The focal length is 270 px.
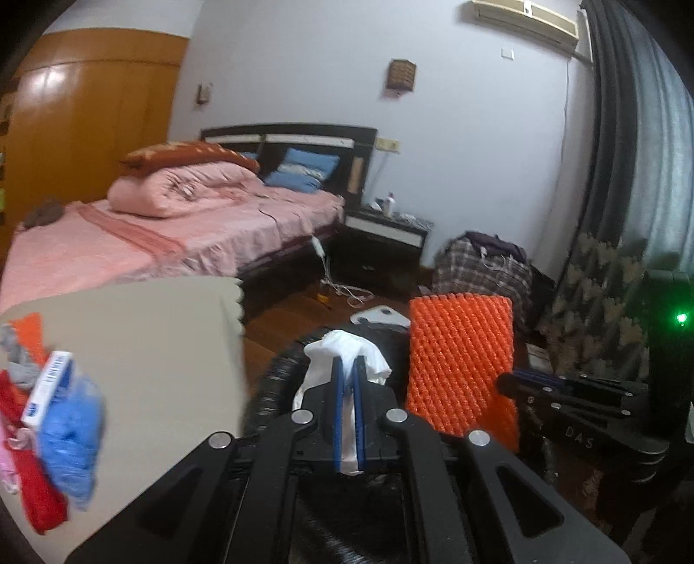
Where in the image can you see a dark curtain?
[628, 173]

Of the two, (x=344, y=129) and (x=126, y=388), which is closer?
(x=126, y=388)

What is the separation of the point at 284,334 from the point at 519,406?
1.08 m

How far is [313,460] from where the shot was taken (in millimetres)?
65

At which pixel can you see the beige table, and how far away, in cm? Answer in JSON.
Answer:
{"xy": [151, 346], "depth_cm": 27.5}

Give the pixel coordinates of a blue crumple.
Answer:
(68,438)

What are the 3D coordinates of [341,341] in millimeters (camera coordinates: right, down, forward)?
(-3, 22, 128)

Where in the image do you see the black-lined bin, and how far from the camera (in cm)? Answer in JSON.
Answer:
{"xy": [269, 390], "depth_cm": 22.7}

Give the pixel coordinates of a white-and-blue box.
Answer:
[46,386]

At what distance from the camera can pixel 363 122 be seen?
160.3 cm

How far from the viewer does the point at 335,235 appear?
5.274 feet

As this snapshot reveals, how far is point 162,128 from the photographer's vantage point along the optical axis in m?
2.25

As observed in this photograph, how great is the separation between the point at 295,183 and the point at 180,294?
1.43 meters

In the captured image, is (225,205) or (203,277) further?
(225,205)

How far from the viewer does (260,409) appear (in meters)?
0.21

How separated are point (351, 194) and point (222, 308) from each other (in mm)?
1566

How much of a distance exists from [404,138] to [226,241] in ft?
4.49

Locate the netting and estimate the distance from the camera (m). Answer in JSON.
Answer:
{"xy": [459, 360], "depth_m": 0.207}

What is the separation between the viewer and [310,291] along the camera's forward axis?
5.007ft

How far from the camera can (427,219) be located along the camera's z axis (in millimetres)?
1701

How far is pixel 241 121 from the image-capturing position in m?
1.95

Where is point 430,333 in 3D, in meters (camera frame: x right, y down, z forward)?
(0.074, 0.033, 0.225)

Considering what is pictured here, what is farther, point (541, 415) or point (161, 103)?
point (161, 103)
